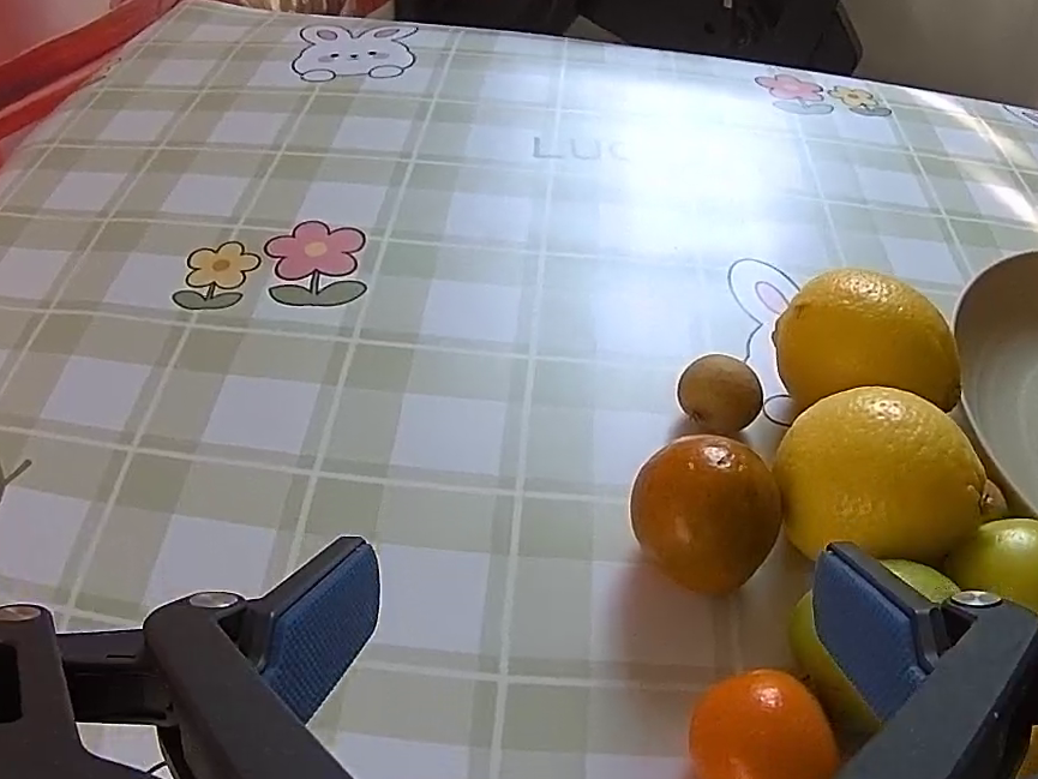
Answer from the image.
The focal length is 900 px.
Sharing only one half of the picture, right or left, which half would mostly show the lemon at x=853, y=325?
right

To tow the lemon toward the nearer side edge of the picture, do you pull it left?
no

